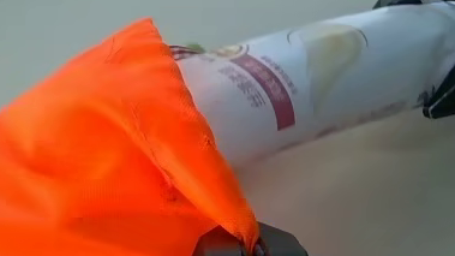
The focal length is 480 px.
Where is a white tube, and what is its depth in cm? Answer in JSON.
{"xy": [279, 90], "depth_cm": 15.2}
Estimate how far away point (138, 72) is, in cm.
13.3
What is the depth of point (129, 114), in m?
0.112
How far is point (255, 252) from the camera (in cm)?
8.1
